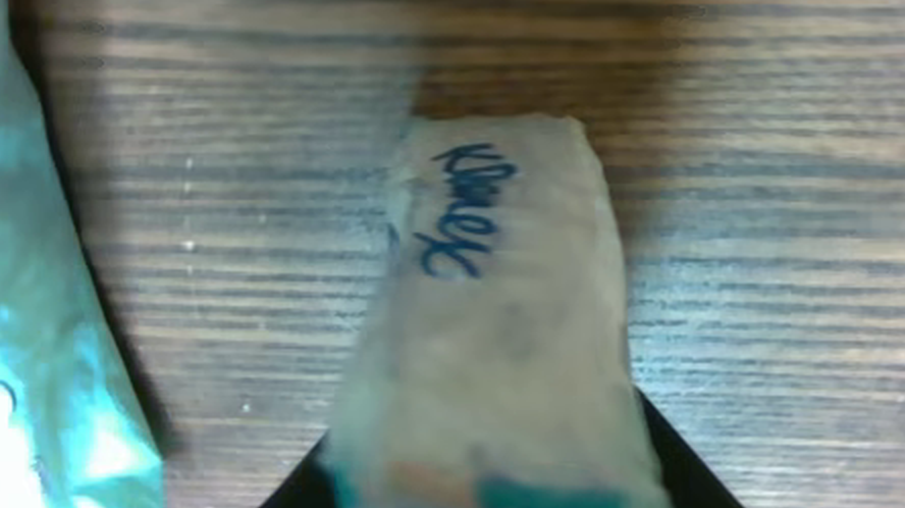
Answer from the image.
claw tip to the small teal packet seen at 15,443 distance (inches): 3
